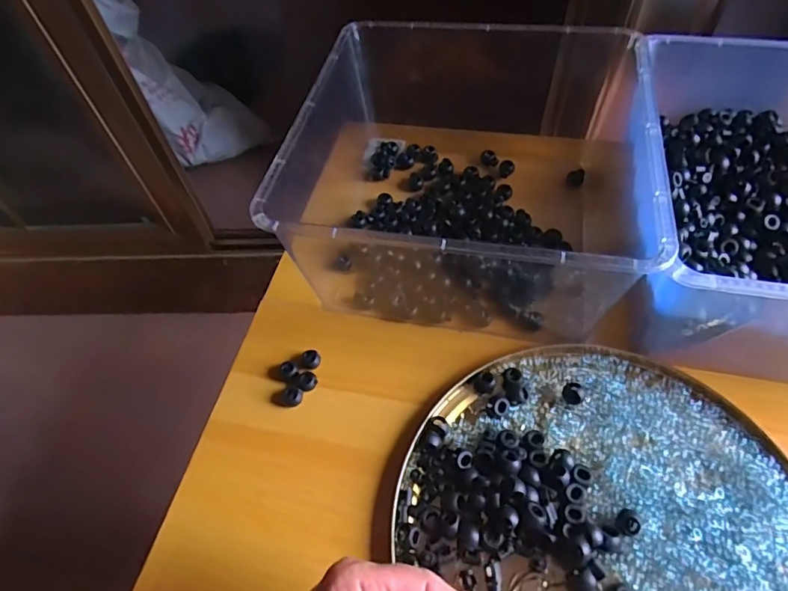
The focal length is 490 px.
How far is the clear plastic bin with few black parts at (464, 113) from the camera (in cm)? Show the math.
Opposite edges: (249, 207), (668, 207)
True span ≈ 40.1 cm
Span in pixels = 668 - 249 = 419 px
Depth = focal length × true span / span in pixels = 490 × 40.1 / 419 = 46.9 cm
